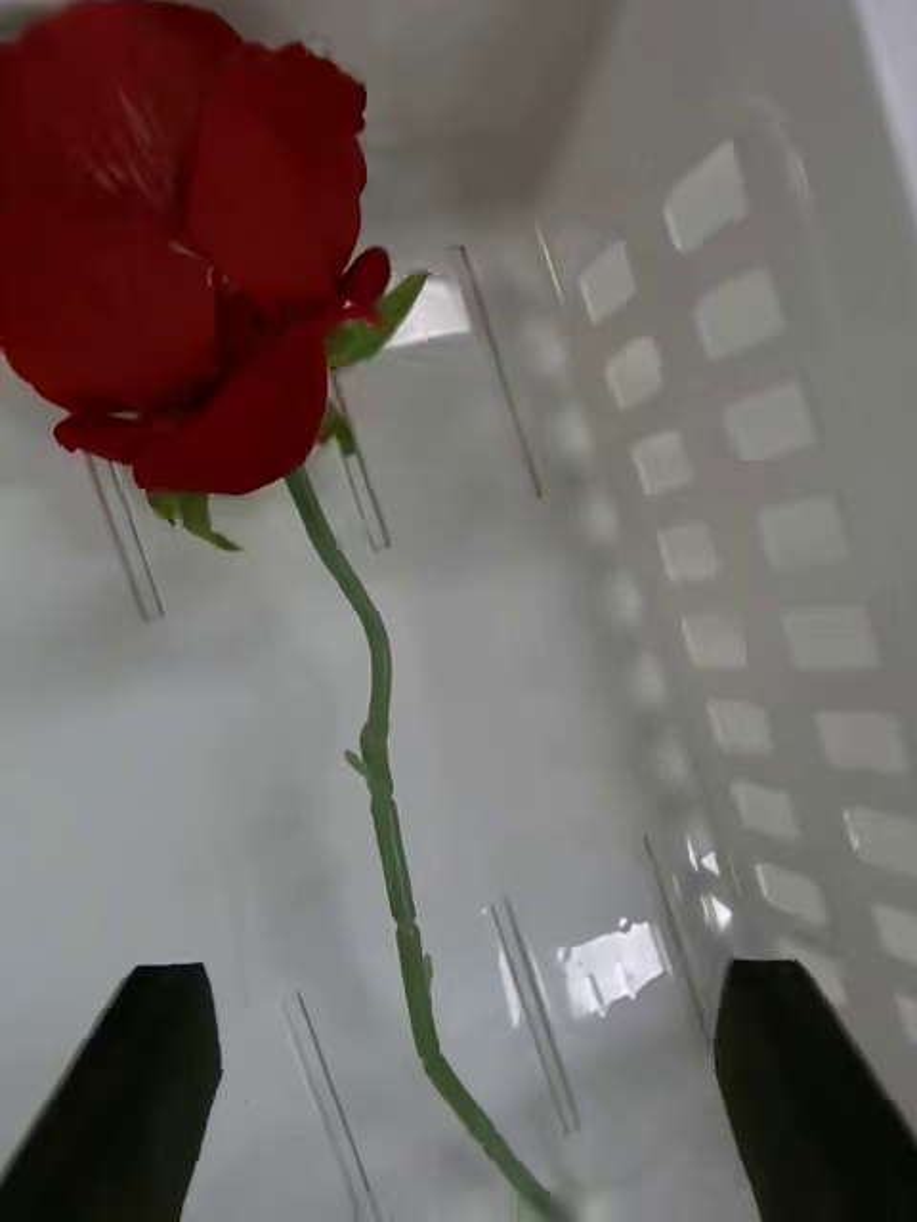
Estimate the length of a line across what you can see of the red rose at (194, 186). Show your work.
Actual span ≈ 8.0 cm
Endpoints: (194, 10), (194, 493)
Apparent span = 493 - 10 = 483 px
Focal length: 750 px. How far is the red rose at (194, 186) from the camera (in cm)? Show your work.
Distance from the camera = focal length · actual span / apparent span = 750 · 8.0 / 483 = 12.4 cm
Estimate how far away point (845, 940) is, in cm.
19.5
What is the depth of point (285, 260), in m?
0.128
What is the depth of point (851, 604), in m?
0.161
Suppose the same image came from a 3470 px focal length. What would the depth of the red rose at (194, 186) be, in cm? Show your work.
Distance from the camera = focal length · actual span / apparent span = 3470 · 8.0 / 483 = 57.5 cm
